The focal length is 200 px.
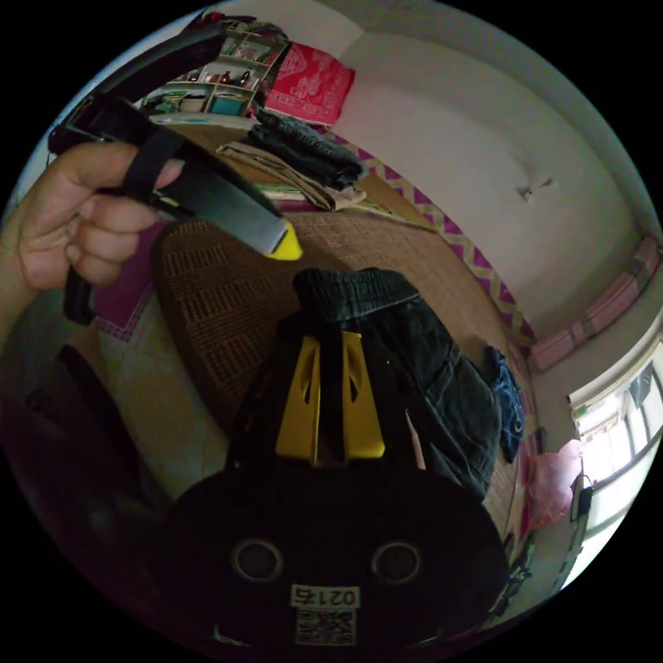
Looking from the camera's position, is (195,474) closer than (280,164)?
Yes

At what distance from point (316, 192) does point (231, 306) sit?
47.7cm

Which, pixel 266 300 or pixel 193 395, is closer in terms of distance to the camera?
pixel 193 395

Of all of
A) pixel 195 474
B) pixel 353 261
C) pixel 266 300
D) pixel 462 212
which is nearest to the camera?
pixel 195 474

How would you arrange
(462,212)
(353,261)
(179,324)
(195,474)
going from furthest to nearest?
(462,212), (353,261), (179,324), (195,474)

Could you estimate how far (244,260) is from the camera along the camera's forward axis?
0.28m

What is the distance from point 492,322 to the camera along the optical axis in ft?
3.48

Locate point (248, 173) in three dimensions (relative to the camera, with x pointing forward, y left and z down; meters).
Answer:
(0.408, 0.237, -0.462)

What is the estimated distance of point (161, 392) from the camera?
0.16 m

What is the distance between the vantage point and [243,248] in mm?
284

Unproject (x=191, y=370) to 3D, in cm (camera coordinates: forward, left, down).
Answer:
(18.3, 15.5, 3.6)

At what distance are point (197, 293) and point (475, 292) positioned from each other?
153.3 cm

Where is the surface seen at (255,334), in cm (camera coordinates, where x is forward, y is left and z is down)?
(23.5, 9.6, -0.4)

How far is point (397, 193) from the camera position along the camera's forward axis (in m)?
1.60

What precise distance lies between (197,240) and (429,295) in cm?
62.3

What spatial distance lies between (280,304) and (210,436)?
19.1 cm

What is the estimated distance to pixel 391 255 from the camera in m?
0.57

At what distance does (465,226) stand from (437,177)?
586 millimetres

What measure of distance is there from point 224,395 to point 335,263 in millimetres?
316

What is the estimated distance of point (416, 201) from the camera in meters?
1.68

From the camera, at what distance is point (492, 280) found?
61.50 inches

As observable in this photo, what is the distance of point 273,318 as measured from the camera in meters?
0.26

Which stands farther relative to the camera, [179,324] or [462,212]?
[462,212]
